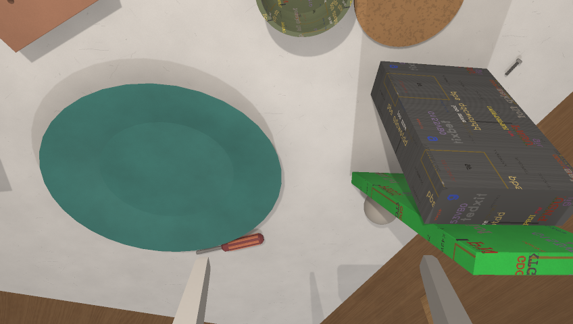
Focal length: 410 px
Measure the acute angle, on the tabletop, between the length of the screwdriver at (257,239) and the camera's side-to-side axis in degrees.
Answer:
14°
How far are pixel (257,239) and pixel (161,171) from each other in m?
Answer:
0.149 m
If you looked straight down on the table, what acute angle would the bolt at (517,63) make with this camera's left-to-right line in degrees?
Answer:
62°
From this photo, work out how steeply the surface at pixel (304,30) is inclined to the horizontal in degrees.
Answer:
84°
